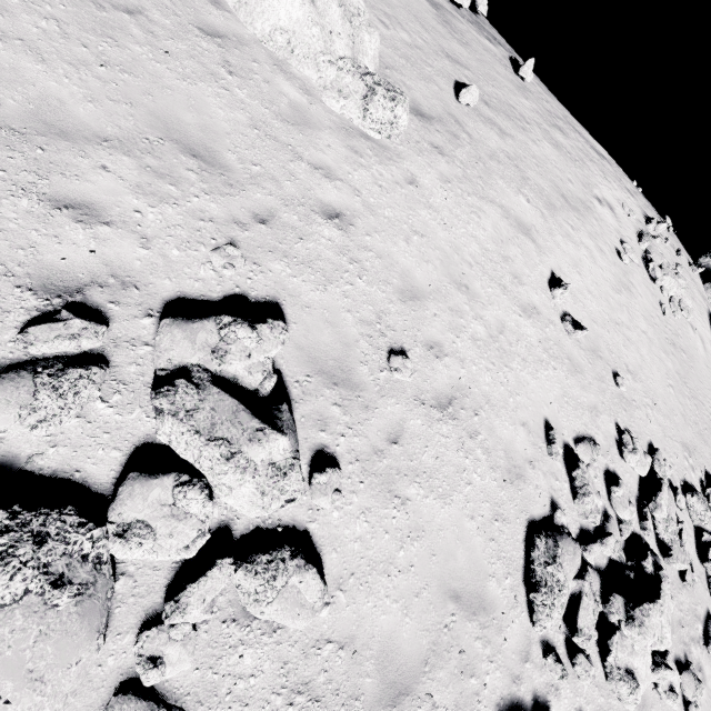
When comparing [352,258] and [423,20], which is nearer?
[352,258]

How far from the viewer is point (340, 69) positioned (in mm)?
7867

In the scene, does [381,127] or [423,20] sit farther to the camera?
[423,20]

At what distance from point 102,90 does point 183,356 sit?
4213 mm

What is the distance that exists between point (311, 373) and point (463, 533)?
370 centimetres

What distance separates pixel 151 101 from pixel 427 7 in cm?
1251

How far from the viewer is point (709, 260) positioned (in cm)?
2183

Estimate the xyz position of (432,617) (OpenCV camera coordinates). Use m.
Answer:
(1.11, 3.75, 5.10)

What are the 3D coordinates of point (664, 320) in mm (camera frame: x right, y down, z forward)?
(13503, -1527, 15516)

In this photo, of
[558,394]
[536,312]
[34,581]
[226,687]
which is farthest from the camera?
[536,312]

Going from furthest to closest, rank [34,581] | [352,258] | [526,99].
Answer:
[526,99]
[352,258]
[34,581]

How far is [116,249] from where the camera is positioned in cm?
441

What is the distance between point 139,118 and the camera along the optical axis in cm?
522

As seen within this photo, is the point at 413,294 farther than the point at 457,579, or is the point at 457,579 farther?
the point at 413,294

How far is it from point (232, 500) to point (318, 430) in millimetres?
1459

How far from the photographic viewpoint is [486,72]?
13.1 m

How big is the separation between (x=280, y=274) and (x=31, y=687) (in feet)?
16.3

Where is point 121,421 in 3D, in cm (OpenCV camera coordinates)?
(-253, 71, 384)

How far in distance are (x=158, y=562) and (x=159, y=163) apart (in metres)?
5.17

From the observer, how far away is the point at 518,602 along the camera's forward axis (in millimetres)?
6078

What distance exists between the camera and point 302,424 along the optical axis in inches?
196

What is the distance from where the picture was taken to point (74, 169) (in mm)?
4477

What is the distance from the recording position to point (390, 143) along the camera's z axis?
28.2 ft
